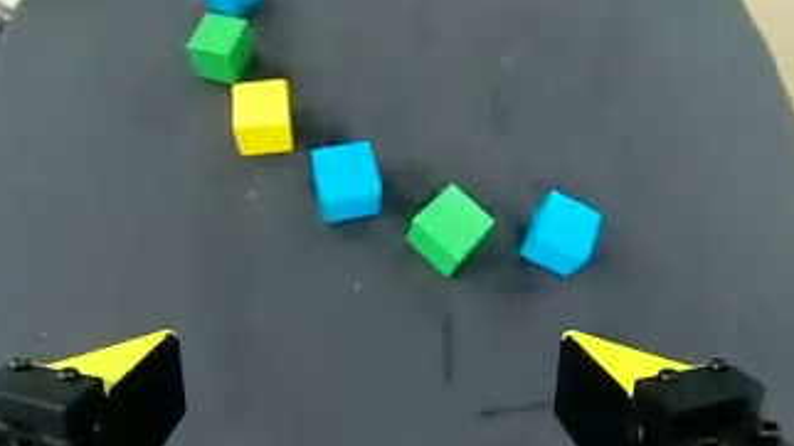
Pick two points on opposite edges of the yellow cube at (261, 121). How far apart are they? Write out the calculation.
Real size ≈ 4.0 cm
Endpoints: (259, 82), (263, 154)
Apparent size = √((263 − 259)² + (154 − 82)²) = 72 px
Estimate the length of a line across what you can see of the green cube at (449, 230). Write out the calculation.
Real size ≈ 3.2 cm
Endpoints: (424, 207), (472, 250)
Apparent size = √((472 − 424)² + (250 − 207)²) = 64 px
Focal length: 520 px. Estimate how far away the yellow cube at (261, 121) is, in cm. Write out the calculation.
Distance from the camera = focal length × real size ÷ apparent size = 520 × 4.0 ÷ 72 = 28.9 cm
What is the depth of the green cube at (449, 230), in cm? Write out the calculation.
Distance from the camera = focal length × real size ÷ apparent size = 520 × 3.2 ÷ 64 = 26.0 cm
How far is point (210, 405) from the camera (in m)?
0.23
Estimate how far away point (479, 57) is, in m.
0.35
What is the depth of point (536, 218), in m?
0.28
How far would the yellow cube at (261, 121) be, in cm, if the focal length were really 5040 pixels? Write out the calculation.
Distance from the camera = focal length × real size ÷ apparent size = 5040 × 4.0 ÷ 72 = 280.0 cm
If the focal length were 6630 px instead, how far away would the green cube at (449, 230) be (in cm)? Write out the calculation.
Distance from the camera = focal length × real size ÷ apparent size = 6630 × 3.2 ÷ 64 = 331.5 cm
